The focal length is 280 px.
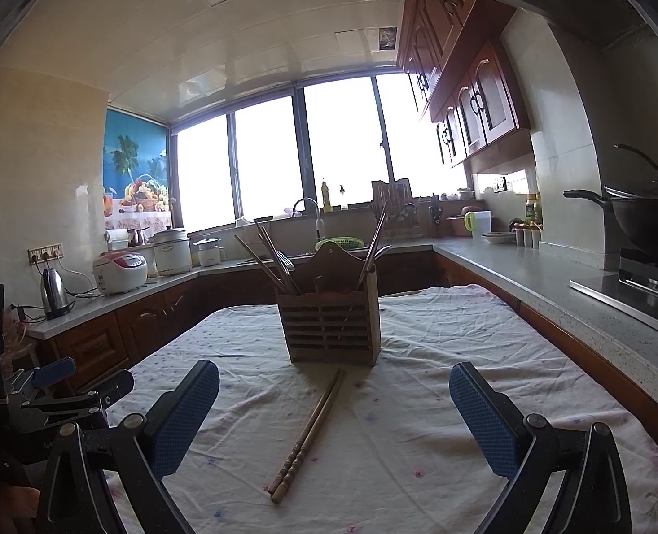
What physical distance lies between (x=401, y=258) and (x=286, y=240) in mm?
900

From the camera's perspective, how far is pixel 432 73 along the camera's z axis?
1141mm

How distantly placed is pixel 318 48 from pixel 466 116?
110.6cm

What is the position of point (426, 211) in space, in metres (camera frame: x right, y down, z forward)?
(0.637, -0.366, 1.710)

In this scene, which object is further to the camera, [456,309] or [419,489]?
[456,309]

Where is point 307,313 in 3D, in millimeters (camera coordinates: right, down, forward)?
(-31, 66, 388)

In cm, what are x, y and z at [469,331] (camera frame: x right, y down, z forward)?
(23.7, 10.7, 41.4)

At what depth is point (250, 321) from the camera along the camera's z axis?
2.089 ft

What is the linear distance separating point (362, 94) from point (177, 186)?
1.776 metres

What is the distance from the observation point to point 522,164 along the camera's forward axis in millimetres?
1083

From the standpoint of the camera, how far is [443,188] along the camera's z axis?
6.167 ft

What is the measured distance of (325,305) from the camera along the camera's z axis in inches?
14.81

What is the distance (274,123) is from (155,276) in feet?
4.854

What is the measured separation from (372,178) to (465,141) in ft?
2.709

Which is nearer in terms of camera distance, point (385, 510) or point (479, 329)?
point (385, 510)

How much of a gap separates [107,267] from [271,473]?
4.391 feet

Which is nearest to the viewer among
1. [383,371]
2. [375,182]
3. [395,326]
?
[383,371]

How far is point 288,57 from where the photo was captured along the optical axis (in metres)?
1.525

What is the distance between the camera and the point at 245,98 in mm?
1973

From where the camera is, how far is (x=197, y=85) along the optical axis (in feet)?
5.372

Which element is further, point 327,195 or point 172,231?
point 327,195

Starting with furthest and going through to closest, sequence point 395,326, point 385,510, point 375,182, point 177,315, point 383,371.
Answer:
point 375,182 → point 177,315 → point 395,326 → point 383,371 → point 385,510

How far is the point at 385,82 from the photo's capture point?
1.817 meters
